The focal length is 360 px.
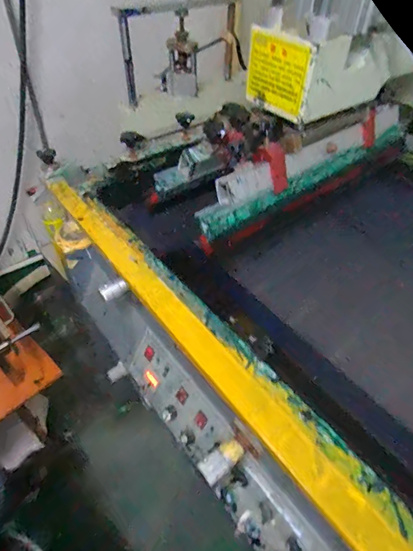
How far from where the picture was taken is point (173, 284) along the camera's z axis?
59.7cm

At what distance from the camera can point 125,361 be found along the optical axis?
82.9 centimetres

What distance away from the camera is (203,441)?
66.7cm

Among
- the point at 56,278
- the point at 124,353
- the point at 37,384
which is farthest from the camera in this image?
the point at 56,278

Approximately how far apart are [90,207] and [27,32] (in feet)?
3.234

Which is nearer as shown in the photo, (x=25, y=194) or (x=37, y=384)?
(x=37, y=384)

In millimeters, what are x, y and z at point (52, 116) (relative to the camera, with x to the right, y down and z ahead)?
(-628, -646, 1465)

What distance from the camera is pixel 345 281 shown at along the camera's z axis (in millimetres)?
635

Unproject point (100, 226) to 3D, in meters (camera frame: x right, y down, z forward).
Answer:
(-0.197, -0.091, 0.673)

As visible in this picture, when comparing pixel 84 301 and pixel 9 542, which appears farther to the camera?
pixel 84 301

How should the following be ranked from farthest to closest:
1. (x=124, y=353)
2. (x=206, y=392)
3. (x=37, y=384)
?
1. (x=37, y=384)
2. (x=124, y=353)
3. (x=206, y=392)

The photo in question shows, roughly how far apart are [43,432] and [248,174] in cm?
110.9

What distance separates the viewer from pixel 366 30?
527 millimetres

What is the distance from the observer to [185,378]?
0.688 meters

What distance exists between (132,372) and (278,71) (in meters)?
0.641

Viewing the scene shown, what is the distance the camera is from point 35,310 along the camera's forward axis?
5.938ft

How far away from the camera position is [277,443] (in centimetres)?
40.5

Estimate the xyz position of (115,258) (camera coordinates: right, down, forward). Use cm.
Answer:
(-15.3, -2.8, 60.3)

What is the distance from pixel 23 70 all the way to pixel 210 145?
111.7cm

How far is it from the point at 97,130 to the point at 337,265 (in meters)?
1.240

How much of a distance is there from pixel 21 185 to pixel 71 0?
71.9 centimetres

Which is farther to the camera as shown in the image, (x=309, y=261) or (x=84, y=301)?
(x=84, y=301)

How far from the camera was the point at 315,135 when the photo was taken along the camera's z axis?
619mm
